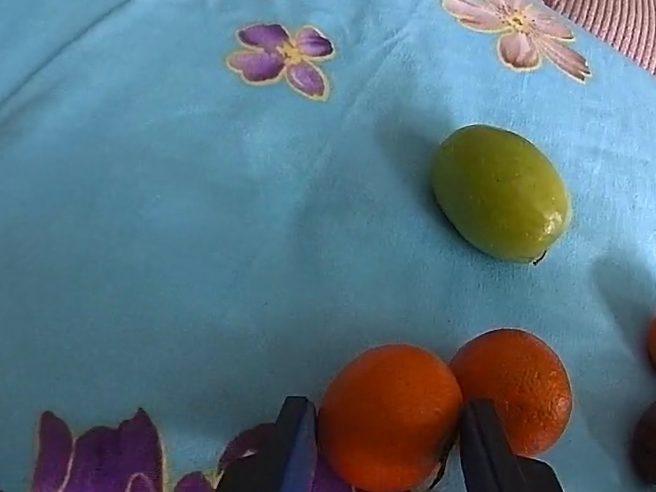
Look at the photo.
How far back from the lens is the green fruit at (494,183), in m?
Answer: 0.162
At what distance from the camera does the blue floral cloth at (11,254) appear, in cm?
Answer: 11.5
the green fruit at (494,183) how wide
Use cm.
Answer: 4.7
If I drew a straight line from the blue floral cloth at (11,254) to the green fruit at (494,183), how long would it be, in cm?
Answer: 13.9
